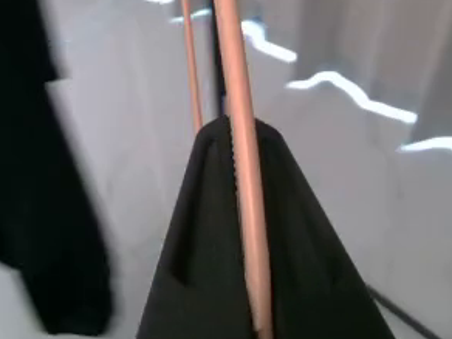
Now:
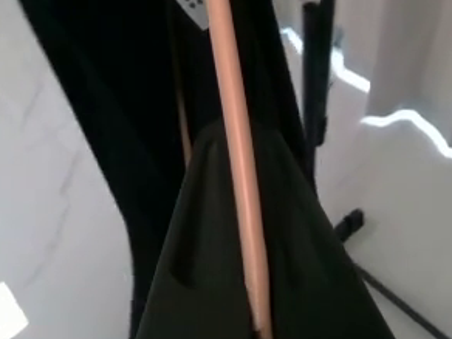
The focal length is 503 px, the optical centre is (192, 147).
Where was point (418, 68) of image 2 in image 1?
[332, 31]
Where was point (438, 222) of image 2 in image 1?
[351, 169]
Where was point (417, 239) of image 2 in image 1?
[332, 184]
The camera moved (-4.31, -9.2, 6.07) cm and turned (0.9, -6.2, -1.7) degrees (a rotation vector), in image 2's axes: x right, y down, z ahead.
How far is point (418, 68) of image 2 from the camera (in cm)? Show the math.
In image 1: (332, 31)
Lens distortion: small
Corrected for the turn = (332, 31) rotated by (-0.9, 6.2, 1.7) degrees = (396, 40)
Disparity in y = 40 − 68 = -28 px
Pixels from centre = 40 − 147 = -107 px
Depth = (focal length × move down − pixels from centre × move ahead) ÷ disparity = (503 × (-9.2) − (-107) × 6.07) ÷ (-28) = (-4627.6 − (-649.49)) ÷ (-28) = -3978.11 ÷ (-28) = 142.1 cm
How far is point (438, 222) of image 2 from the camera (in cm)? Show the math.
In image 1: (351, 169)
Lens distortion: small
Corrected for the turn = (351, 169) rotated by (-0.9, 6.2, 1.7) degrees = (413, 184)
Disparity in y = 184 − 222 = -38 px
Pixels from centre = 184 − 147 = 37 px
Depth = (focal length × move down − pixels from centre × move ahead) ÷ disparity = (503 × (-9.2) − 37 × 6.07) ÷ (-38) = (-4627.6 − 224.59) ÷ (-38) = -4852.19 ÷ (-38) = 127.7 cm
